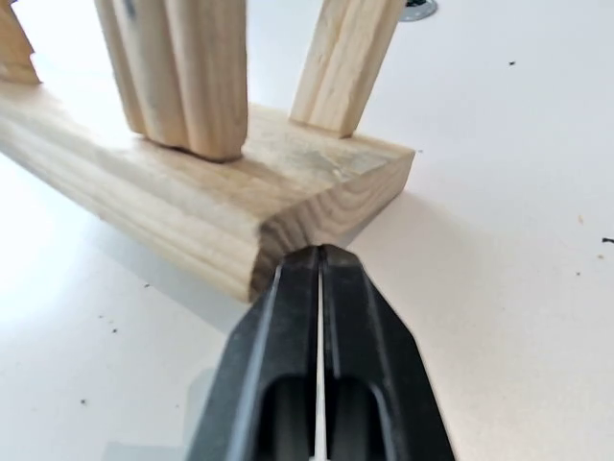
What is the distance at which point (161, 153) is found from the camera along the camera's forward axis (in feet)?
0.33

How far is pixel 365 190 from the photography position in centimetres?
12.5

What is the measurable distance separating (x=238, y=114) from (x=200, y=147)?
0.02 m

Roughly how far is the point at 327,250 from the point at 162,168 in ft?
0.19

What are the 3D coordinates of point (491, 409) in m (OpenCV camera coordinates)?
(0.067, 0.062, 0.109)

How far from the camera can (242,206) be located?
3.11 inches

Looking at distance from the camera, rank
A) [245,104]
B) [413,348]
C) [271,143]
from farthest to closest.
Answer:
[271,143]
[245,104]
[413,348]

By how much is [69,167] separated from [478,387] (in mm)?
183

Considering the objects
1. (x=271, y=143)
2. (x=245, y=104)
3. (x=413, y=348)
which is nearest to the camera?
(x=413, y=348)

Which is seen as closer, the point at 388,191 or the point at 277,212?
the point at 277,212

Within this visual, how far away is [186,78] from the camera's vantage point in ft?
0.27

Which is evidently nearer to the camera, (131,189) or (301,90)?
(131,189)

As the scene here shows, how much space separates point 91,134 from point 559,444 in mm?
201

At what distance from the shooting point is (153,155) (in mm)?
98

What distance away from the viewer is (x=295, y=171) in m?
0.10

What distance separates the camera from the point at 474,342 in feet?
0.40

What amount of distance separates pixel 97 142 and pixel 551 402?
0.619 feet

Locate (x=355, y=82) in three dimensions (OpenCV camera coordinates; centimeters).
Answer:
(2.1, -7.7, 13.9)

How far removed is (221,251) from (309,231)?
2.9cm

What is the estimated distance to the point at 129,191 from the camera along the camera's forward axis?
0.323 feet

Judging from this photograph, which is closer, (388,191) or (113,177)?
(113,177)

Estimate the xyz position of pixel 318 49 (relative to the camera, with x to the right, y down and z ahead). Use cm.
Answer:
(0.3, -9.5, 14.2)

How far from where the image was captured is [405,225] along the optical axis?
0.511ft
